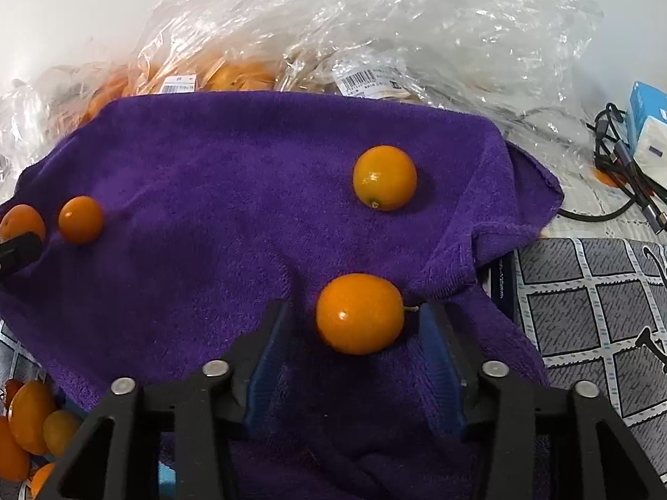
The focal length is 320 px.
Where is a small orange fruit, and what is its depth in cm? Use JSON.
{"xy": [359, 308], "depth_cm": 10.8}
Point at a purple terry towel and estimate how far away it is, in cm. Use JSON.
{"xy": [231, 205], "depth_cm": 17.5}
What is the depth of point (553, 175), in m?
0.17
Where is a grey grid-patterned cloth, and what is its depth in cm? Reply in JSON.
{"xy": [588, 297], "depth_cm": 13.1}
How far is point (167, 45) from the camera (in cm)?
25.2
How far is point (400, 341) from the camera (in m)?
0.12
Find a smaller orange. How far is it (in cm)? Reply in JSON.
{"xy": [82, 216], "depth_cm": 14.4}
